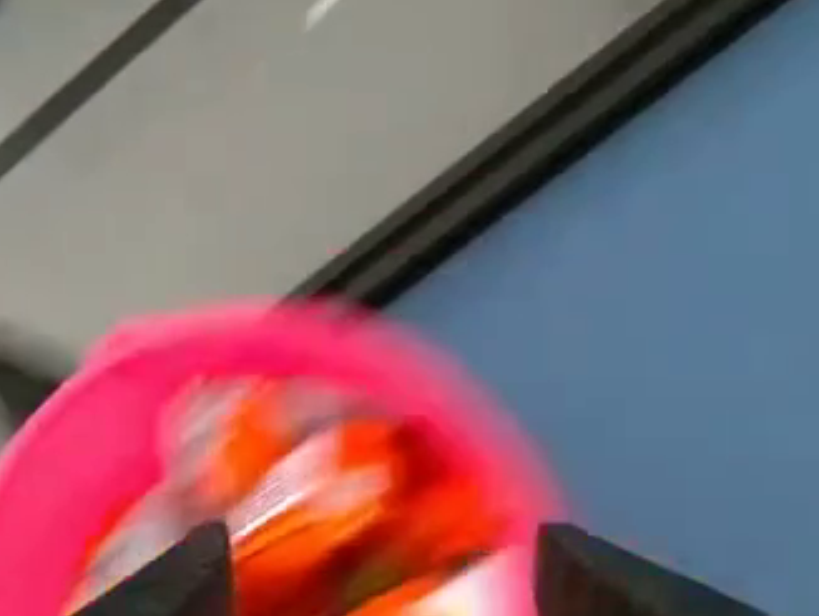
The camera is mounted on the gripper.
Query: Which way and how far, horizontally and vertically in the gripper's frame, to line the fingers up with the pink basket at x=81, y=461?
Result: Left: 7.0 cm / down: 2.3 cm
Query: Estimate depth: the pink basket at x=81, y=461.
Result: 20.8 cm
